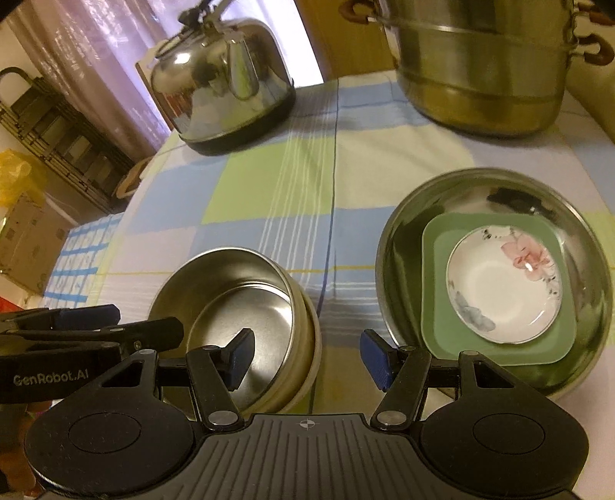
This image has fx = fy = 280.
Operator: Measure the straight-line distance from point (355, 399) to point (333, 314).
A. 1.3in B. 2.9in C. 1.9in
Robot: B
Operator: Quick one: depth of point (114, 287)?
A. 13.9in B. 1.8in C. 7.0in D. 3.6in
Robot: A
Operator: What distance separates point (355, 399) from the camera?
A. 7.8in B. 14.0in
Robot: A
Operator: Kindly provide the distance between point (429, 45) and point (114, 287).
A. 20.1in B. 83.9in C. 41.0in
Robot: A
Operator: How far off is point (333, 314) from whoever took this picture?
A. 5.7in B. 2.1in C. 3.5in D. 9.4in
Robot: D
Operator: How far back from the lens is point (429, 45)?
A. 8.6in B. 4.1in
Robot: A
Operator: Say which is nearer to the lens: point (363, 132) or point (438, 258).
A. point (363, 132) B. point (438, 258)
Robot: B
